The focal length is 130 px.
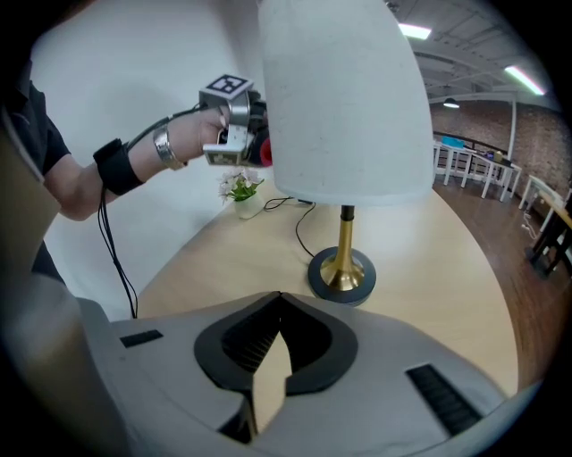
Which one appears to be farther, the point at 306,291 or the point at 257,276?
the point at 257,276

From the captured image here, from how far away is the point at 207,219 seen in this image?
0.62 meters

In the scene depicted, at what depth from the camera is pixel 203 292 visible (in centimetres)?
29.3

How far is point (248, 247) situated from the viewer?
0.40 m

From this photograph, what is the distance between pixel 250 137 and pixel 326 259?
0.863ft

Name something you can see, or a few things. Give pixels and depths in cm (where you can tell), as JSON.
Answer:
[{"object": "black cord", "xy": [297, 232]}, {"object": "pale wooden bench", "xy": [438, 267]}, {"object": "lamp", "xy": [344, 107], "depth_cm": 5.2}]

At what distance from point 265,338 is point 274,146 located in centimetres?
14.4

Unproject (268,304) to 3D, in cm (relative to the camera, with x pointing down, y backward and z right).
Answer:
(5.7, -8.8, -1.1)

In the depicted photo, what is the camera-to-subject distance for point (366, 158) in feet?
0.19

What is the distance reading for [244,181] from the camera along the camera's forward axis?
1.484ft

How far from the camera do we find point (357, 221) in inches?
14.91

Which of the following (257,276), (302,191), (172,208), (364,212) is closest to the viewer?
(302,191)

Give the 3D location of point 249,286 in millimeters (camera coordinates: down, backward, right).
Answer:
(138, -287, -78)

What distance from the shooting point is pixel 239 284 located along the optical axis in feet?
0.97

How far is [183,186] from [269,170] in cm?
77.8

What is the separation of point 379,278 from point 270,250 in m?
0.27

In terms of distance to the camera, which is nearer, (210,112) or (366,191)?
(366,191)

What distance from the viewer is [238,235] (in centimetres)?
46.8
